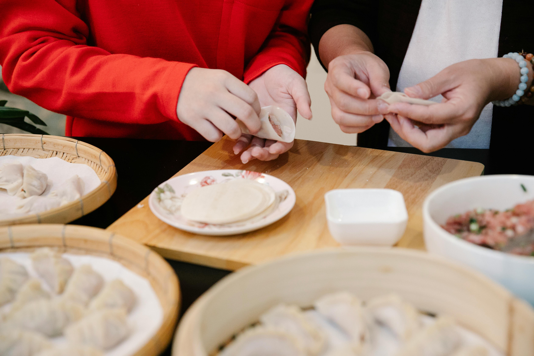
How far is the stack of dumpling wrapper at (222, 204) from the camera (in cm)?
75.2
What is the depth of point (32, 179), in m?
0.807
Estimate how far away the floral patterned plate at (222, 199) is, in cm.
77.1
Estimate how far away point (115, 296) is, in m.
0.636
